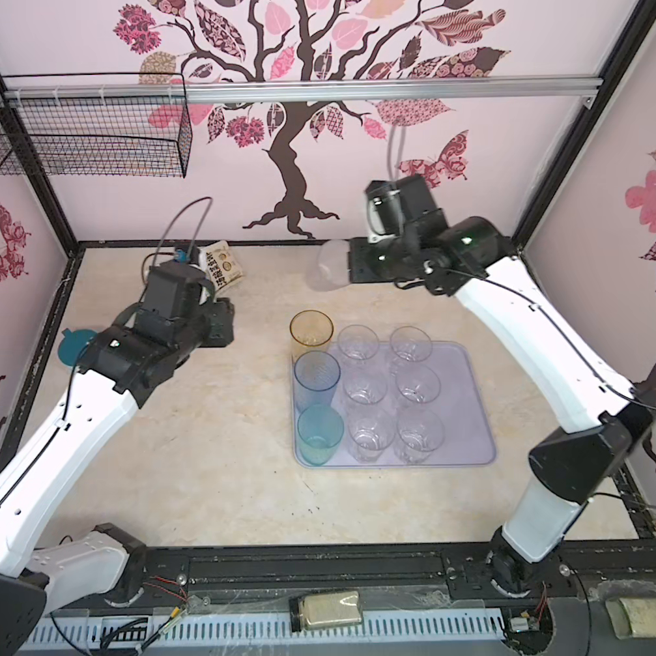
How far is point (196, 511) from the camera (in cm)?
83.0
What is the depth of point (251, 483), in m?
0.859
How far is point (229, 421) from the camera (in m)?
0.931
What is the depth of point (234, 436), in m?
0.915
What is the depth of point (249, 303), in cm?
111.7
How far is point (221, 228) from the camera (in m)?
1.236
